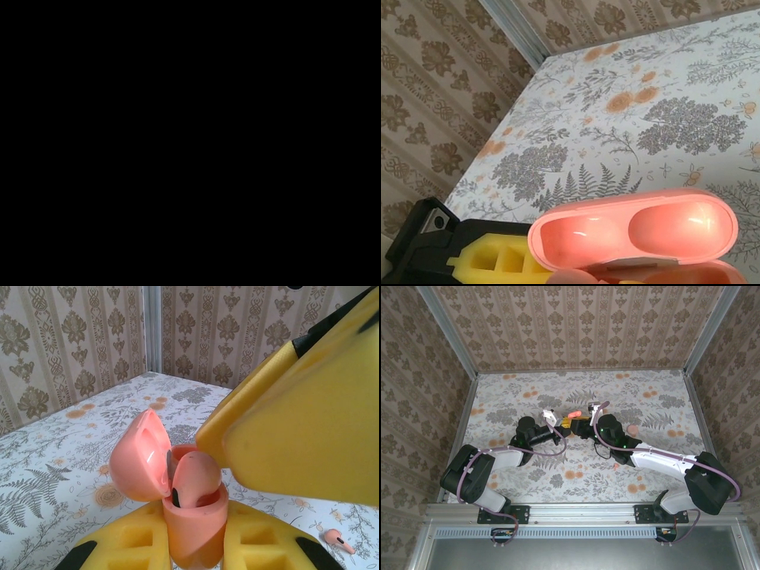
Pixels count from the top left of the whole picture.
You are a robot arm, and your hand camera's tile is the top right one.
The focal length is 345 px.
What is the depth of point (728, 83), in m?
0.392
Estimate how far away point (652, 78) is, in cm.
48.3
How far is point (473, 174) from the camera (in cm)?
61.9
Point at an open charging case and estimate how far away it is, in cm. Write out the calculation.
Position in the image: (633, 229)
Opposite edges: (544, 213), (726, 253)
Span in pixels = √((726 - 544)² + (253 - 213)²) = 186 px
Real span ≈ 5.2 cm
Distance = focal length × real span / span in pixels = 345 × 5.2 / 186 = 9.6 cm
